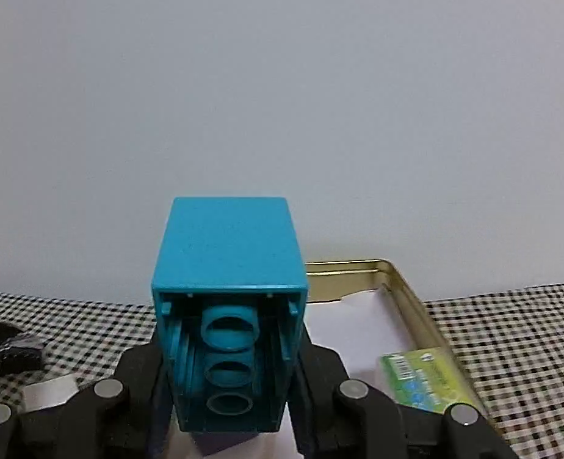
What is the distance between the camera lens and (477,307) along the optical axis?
0.382m

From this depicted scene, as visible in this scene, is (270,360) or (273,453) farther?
(273,453)

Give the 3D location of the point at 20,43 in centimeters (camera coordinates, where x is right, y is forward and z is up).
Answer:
(-30.1, 32.3, 22.2)

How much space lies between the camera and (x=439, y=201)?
0.375 metres

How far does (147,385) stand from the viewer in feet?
0.263

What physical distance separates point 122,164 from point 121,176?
0.013m

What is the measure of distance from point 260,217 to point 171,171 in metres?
0.302

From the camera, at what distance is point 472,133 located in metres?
0.348

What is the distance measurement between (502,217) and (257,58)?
1.044 ft

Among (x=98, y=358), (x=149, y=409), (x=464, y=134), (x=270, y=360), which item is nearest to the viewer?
(x=149, y=409)

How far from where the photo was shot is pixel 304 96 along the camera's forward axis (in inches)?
13.59

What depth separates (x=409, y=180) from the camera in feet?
1.212

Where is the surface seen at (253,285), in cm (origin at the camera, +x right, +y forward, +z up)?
(-0.6, 7.6, -1.1)

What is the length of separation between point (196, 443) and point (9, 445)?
0.497 feet

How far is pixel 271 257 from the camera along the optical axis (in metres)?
0.084

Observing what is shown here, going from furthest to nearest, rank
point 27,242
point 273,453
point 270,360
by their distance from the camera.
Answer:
1. point 27,242
2. point 273,453
3. point 270,360

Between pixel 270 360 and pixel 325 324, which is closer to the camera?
pixel 270 360

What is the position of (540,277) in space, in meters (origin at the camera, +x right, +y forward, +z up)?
(0.340, 0.401, -0.063)

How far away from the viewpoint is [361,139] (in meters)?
0.357

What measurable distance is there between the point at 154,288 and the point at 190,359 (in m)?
0.033

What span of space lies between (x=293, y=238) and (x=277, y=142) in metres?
0.284

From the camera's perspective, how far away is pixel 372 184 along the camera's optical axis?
37.2 centimetres

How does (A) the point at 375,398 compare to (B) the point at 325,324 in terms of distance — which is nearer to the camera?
(A) the point at 375,398
